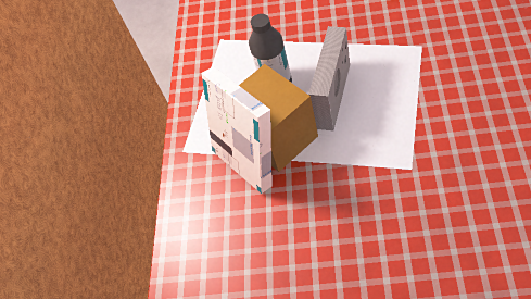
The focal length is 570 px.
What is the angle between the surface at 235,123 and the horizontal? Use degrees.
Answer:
77
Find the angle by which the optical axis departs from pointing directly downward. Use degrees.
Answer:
36
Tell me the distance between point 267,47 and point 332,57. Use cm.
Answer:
10.5
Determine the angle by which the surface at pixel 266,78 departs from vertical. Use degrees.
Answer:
90
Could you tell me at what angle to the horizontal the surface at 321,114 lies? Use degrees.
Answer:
90
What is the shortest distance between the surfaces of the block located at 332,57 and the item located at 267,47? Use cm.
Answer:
6.4
